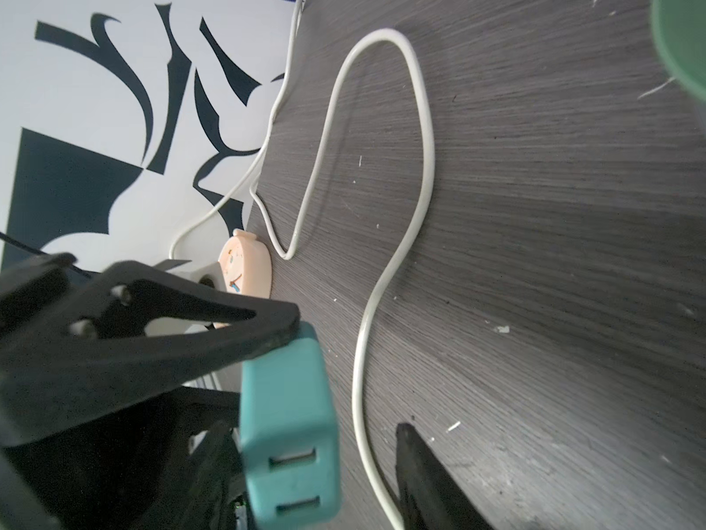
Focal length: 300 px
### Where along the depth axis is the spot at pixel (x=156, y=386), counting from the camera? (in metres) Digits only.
0.077

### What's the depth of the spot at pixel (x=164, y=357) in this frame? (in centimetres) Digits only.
7.7

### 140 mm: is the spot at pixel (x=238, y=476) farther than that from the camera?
no

